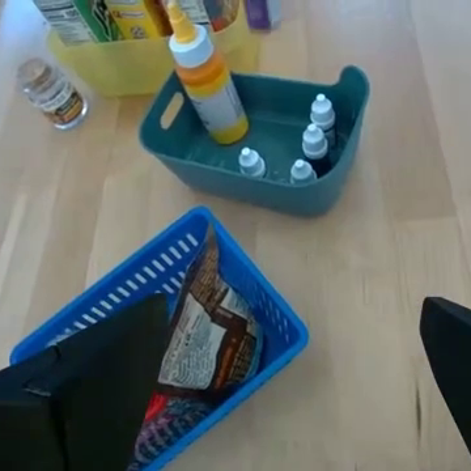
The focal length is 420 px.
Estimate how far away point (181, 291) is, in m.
0.18
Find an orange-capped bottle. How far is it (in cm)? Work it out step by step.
Position in the image: (204, 80)
Opposite edges: (181, 81), (226, 61)
Span in the image = sqrt((226 - 181)^2 + (81 - 61)^2) = 49 px
Real span: about 3.6 cm
Distance from the camera = focal length * real span / span in the image = 420 * 3.6 / 49 = 30.9 cm
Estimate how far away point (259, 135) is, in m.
0.36
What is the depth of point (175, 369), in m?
0.21
